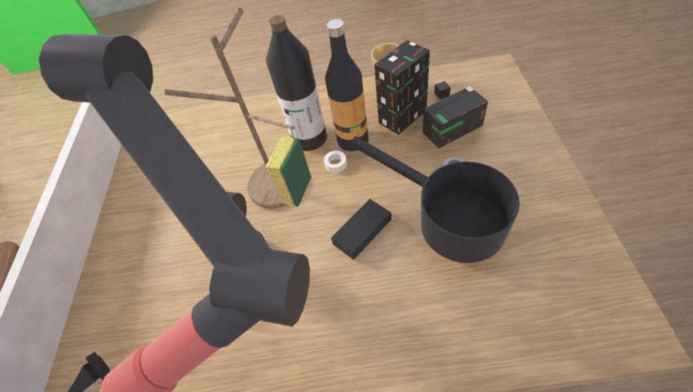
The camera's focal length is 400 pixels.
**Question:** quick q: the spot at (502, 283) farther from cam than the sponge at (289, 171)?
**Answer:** Yes

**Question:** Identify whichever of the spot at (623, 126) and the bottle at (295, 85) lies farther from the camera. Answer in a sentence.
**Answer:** Of the spot at (623, 126) and the bottle at (295, 85), the one farther from the camera is the spot at (623, 126).

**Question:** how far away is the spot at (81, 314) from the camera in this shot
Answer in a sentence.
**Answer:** The scene depth at the spot at (81, 314) is 781 mm.

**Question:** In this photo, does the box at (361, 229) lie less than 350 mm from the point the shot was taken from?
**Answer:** No

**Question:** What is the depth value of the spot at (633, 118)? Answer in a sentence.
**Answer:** Seen from the camera, the spot at (633, 118) lies at a depth of 1685 mm.

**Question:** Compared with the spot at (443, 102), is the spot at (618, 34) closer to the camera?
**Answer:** No

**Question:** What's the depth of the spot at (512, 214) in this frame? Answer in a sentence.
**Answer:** The camera is separated from the spot at (512, 214) by 729 mm.

